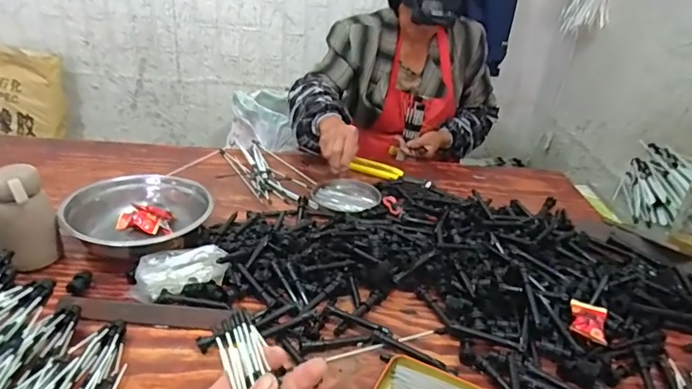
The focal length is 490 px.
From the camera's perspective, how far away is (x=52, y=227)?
2.357ft

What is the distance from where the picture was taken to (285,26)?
6.359 ft

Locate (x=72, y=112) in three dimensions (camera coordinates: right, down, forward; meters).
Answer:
(-1.165, -0.350, 2.078)

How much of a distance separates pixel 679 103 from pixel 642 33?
26.6cm

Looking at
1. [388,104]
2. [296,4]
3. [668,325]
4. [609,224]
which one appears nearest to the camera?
[668,325]

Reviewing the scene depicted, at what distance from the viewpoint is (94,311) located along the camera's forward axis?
65.8 cm

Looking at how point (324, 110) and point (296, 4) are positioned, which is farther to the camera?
point (296, 4)

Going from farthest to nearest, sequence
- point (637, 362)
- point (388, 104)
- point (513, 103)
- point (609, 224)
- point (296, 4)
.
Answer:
point (513, 103), point (296, 4), point (388, 104), point (609, 224), point (637, 362)

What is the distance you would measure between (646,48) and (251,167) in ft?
3.807

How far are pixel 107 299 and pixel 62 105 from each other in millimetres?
1561

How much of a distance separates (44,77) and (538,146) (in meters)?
1.994

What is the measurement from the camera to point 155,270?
2.257 feet

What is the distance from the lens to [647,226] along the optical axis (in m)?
1.020

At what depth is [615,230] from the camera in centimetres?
96.1

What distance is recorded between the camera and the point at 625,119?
1.498 m

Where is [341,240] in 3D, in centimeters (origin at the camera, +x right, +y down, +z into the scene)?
(-0.8, 7.7, 81.4)

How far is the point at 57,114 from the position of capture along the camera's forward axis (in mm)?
1927

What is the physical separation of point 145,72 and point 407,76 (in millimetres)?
1201

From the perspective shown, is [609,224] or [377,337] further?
[609,224]

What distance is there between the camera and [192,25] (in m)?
1.953

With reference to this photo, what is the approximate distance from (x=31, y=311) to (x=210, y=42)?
164.5 cm

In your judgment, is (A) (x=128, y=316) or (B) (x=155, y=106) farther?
(B) (x=155, y=106)

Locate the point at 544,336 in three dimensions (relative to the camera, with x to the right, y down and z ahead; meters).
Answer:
(0.263, 0.188, 0.646)
